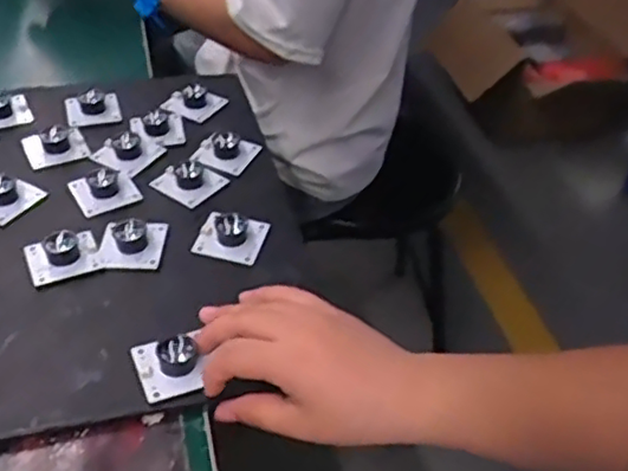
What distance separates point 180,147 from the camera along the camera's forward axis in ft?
1.872

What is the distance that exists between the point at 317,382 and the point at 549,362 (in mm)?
132

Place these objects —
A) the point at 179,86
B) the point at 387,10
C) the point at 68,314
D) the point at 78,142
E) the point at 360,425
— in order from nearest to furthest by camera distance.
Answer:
the point at 360,425, the point at 68,314, the point at 78,142, the point at 179,86, the point at 387,10

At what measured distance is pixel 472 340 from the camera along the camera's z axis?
1.488m

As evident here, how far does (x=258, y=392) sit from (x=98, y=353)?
10.1cm

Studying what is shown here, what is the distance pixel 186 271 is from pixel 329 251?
0.875 meters

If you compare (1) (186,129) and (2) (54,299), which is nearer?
(2) (54,299)

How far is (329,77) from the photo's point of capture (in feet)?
2.748

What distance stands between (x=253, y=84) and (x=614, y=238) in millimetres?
821

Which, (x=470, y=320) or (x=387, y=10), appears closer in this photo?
(x=387, y=10)

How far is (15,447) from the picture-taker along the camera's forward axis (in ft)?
1.213

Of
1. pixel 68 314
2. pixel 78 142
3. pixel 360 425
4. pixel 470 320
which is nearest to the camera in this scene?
pixel 360 425

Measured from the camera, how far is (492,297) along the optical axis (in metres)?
1.448

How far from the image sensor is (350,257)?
1.343m

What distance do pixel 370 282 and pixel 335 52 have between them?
684 millimetres

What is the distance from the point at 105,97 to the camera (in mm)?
610

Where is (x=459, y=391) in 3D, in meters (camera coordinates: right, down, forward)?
(0.080, 0.086, 0.385)

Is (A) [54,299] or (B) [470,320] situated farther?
(B) [470,320]

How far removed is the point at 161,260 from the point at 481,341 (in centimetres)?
115.0

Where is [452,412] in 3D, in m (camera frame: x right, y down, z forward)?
(0.076, 0.097, 0.382)

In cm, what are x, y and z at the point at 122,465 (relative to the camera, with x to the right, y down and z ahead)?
(-10.1, 12.1, 36.9)

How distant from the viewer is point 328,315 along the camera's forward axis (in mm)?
391

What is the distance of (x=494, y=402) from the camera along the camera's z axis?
381 millimetres
